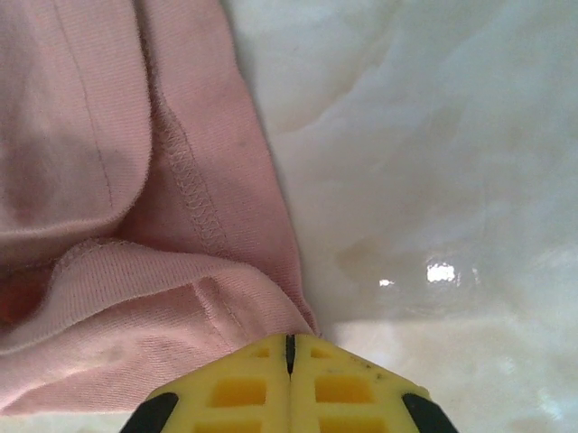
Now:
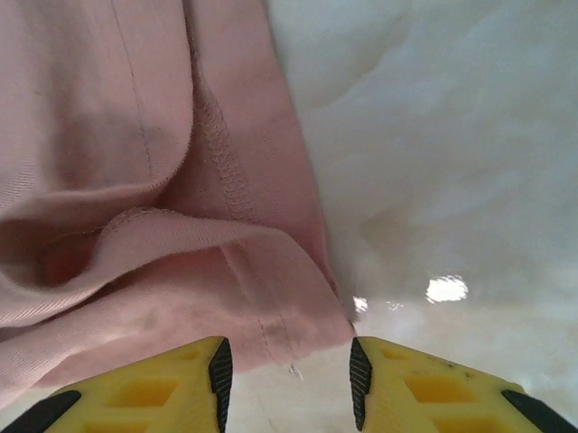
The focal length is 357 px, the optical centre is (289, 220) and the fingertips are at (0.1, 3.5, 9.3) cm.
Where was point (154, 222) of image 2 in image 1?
[110, 259]
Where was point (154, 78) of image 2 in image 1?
[109, 96]
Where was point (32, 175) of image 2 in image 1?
out of view
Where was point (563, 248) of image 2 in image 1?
[548, 279]
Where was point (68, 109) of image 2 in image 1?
[15, 129]
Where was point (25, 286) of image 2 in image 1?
out of view
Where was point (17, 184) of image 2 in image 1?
out of view
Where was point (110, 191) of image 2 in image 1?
[60, 228]
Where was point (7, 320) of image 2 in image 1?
out of view
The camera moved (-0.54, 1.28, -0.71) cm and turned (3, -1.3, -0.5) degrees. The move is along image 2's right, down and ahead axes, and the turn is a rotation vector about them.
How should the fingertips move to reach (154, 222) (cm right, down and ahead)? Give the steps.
Same point in image 1: (110, 259)
Lens distortion: small
Without the rotation = (110, 259) rotated by (-3, 1.3, 0.5) degrees = (118, 276)
Parallax in y = 276 - 222 = 54 px
Pixels from centre = 276 - 220 = 56 px
Depth = (focal length × move down - pixels from centre × move ahead) / parallax = (357 × 1.28 - 56 × (-0.71)) / 54 = (456.96 - (-39.76)) / 54 = 496.72 / 54 = 9.2 cm
Right of the camera = (x - centre x) × depth / focal length = (154 - 289) × 9.2 / 357 = -3.5 cm
Down from the camera = (y - centre y) × depth / focal length = (222 - 220) × 9.2 / 357 = 0.1 cm
From the fingertips = (right, down, depth) - fingertips = (-3.5, 0.1, 9.2) - (0.1, 3.5, 9.3) = (-3.6, -3.4, -0.1) cm
Between the fingers? no
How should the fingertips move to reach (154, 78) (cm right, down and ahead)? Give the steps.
Same point in image 1: (109, 96)
Lens distortion: small
Without the rotation = (109, 96) rotated by (-3, 1.3, 0.5) degrees = (123, 116)
Parallax in y = 116 - 78 = 38 px
Pixels from centre = 116 - 220 = -104 px
Depth = (focal length × move down - pixels from centre × move ahead) / parallax = (357 × 1.28 - (-104) × (-0.71)) / 38 = (456.96 - 73.84) / 38 = 383.12 / 38 = 10.1 cm
Right of the camera = (x - centre x) × depth / focal length = (154 - 289) × 10.1 / 357 = -3.8 cm
Down from the camera = (y - centre y) × depth / focal length = (78 - 220) × 10.1 / 357 = -4.0 cm
From the fingertips = (right, down, depth) - fingertips = (-3.8, -4.0, 10.1) - (0.1, 3.5, 9.3) = (-3.9, -7.5, 0.8) cm
Between the fingers? no
